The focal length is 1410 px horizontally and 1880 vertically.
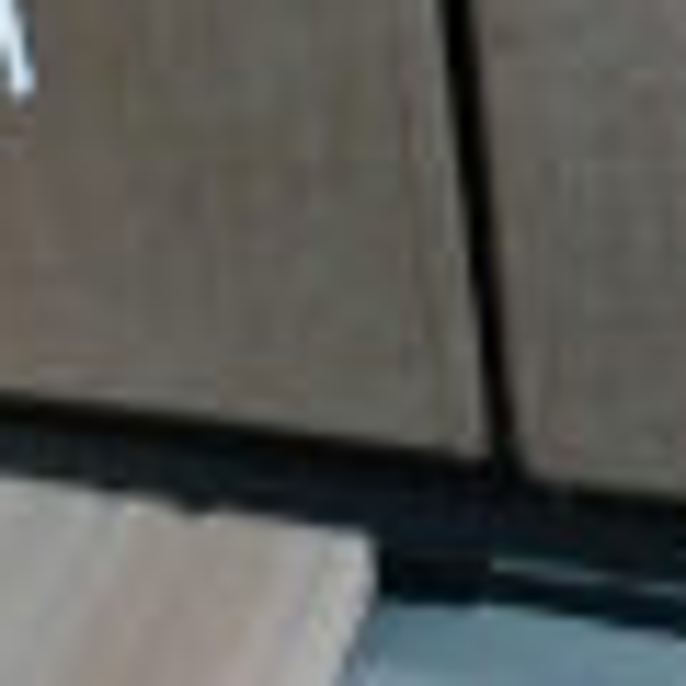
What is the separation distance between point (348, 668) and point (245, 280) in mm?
495

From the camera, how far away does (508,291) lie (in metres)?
0.337

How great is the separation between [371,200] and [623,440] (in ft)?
0.246

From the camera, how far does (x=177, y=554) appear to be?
65.1cm

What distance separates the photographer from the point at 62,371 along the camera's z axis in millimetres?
412

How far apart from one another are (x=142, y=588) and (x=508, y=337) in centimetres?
32.3

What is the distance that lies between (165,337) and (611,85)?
143 millimetres

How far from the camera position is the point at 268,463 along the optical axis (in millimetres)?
384

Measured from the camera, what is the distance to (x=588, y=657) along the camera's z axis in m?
0.824

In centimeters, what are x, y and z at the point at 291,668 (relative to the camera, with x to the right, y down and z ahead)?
(-2.7, 12.7, 74.7)

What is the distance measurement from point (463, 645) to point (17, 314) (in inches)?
19.00

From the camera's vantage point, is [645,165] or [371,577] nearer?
[645,165]

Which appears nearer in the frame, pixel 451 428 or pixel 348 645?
pixel 451 428

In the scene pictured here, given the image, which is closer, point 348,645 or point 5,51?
point 5,51

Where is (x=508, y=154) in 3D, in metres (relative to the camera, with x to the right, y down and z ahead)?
(0.038, -0.033, 0.323)

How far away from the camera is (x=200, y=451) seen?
1.290 ft

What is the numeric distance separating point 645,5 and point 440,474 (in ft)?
0.371

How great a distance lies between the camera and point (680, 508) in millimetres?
339

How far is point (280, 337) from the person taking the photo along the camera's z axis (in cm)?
37.3

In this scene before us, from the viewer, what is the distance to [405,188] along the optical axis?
1.114ft

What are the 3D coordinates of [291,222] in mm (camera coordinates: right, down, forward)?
(-13, -23, 357)
